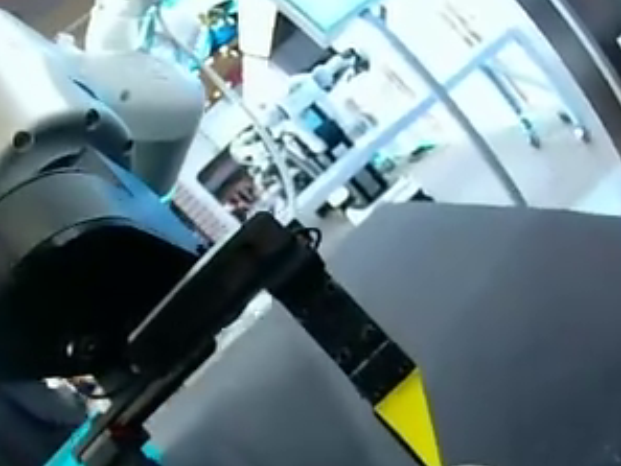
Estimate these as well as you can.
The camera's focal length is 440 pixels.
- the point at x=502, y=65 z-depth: 262.2cm
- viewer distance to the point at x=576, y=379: 22.8cm
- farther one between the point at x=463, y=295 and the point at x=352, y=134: the point at x=352, y=134
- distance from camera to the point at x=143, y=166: 29.2cm
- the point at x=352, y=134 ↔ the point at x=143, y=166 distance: 310.3cm
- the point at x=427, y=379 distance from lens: 34.7cm
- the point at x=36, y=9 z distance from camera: 465.0cm
